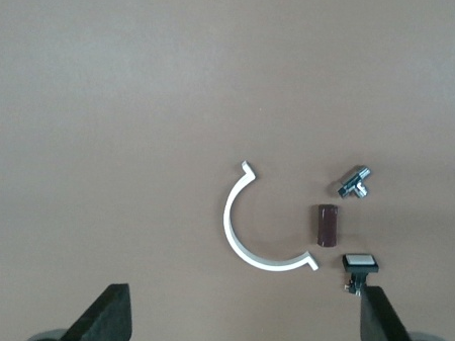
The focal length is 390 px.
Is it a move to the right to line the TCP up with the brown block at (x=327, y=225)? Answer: yep
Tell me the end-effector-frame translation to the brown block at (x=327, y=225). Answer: 9.6 centimetres right, then 7.5 centimetres down, then 43.0 centimetres forward
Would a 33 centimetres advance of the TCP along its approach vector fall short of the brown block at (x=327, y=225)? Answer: yep
